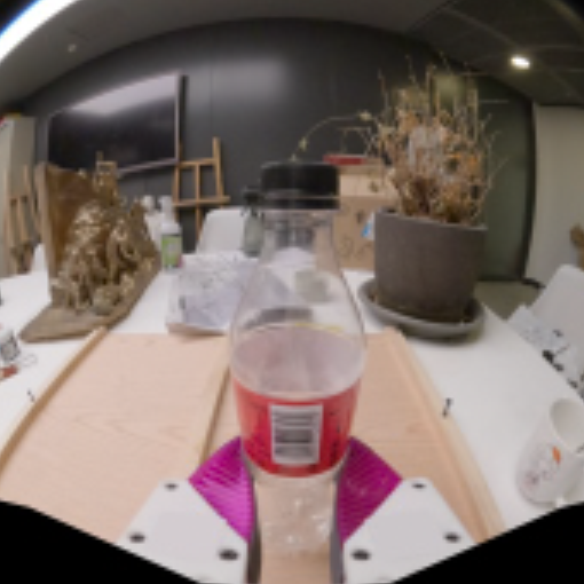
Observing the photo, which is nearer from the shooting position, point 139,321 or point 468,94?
point 139,321

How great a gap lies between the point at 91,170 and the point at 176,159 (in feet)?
2.829

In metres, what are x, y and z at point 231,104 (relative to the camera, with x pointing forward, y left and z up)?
(2.099, 0.498, 1.571)

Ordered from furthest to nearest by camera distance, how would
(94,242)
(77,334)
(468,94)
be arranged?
(468,94)
(94,242)
(77,334)

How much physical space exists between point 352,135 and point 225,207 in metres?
1.245

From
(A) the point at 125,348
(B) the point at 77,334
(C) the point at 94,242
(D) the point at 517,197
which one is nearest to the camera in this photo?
(A) the point at 125,348

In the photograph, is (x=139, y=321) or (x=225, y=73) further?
(x=225, y=73)

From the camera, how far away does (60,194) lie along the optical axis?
547 mm

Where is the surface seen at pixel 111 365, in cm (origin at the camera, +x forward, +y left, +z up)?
(40.3, 28.7, -11.0)

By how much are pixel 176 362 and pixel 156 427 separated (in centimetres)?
13.5

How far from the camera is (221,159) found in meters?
2.263

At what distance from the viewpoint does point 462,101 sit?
233.3 centimetres

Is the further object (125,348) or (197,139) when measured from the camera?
(197,139)

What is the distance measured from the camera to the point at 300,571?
0.485 ft

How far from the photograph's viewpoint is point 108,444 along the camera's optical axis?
25.7 cm

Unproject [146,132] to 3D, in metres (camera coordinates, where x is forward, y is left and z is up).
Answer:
(2.020, 1.211, 1.368)

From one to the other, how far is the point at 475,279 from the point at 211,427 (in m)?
0.496

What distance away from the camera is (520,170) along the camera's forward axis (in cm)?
261.6

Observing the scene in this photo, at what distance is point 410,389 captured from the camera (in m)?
0.355

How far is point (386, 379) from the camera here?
0.380 metres

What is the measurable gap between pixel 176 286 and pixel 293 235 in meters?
0.663

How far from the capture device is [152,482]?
22.2 cm

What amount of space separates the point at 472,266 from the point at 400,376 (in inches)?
9.44
